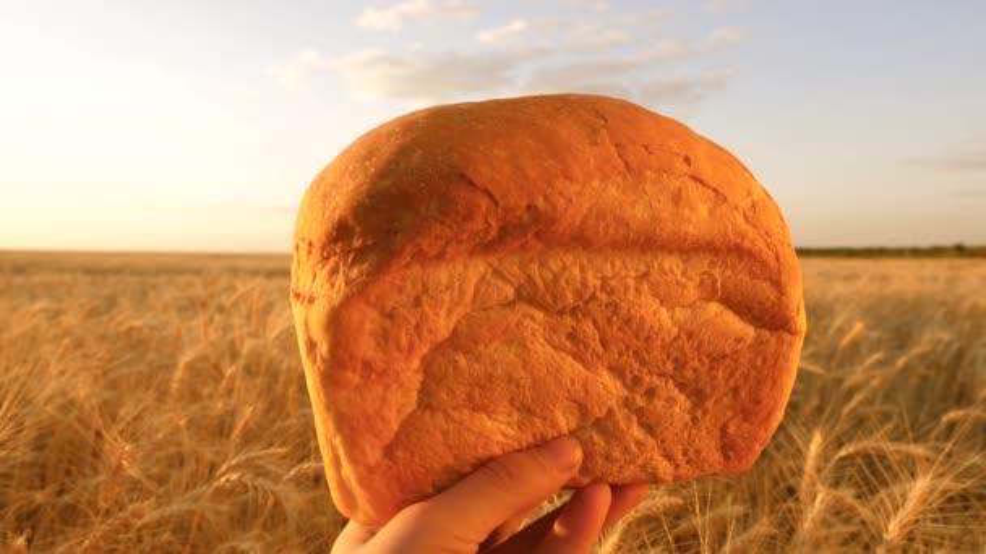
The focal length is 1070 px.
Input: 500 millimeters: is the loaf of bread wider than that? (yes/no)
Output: No.
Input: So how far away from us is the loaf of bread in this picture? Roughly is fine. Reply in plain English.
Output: Estimated at 415 millimeters.
